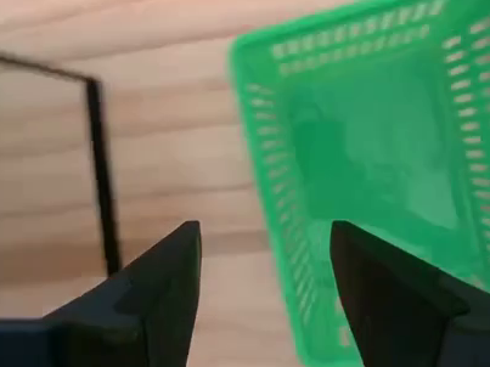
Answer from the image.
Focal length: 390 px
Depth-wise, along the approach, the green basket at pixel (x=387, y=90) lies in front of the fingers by 12.4 centimetres.
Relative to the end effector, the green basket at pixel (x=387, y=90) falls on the right.
